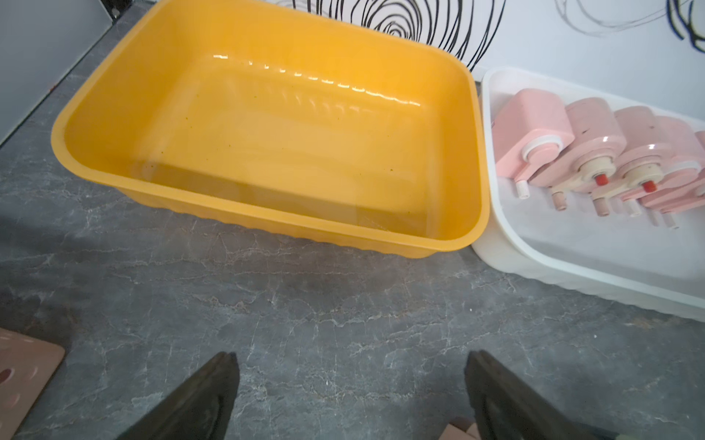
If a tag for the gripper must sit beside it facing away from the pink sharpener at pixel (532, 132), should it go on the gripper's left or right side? Left
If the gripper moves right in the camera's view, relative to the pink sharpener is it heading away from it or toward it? Toward it
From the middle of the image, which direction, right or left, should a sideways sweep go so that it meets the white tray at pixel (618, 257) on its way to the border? Right
